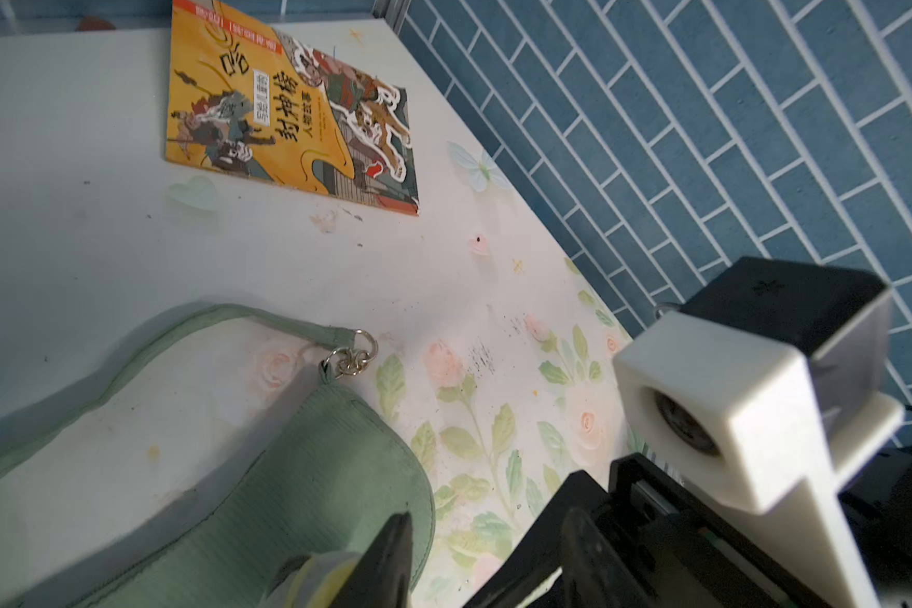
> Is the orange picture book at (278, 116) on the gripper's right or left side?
Easy: left.
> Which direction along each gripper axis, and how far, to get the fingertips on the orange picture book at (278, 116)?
Move the gripper 206 mm to the left, 100 mm up and 331 mm forward.
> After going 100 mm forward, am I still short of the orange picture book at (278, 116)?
yes
